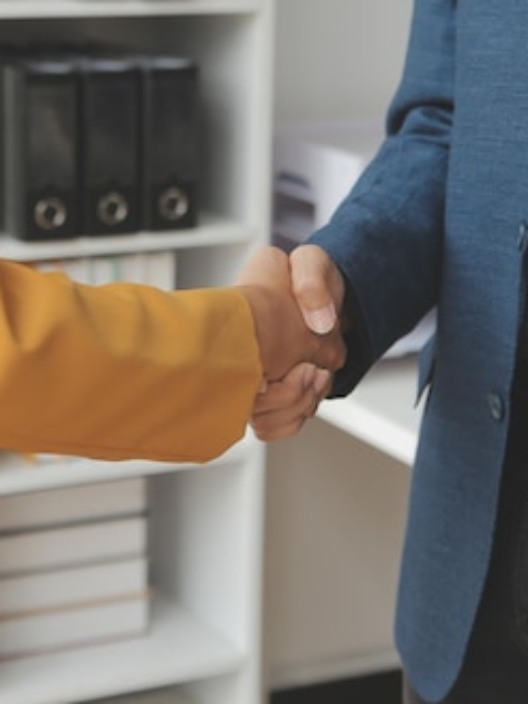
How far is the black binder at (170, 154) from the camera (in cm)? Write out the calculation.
Edge pixels: (170, 56), (170, 229)
True size ≈ 26.9 cm
Size in pixels = 229 − 56 = 173 px
Focal length ≈ 1860 px
Depth = focal length × true size ÷ size in pixels = 1860 × 26.9 ÷ 173 = 289.2 cm
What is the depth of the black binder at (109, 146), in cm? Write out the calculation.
Edge pixels: (110, 56), (110, 234)
True size ≈ 27.2 cm
Size in pixels = 234 − 56 = 178 px
Depth = focal length × true size ÷ size in pixels = 1860 × 27.2 ÷ 178 = 284.2 cm
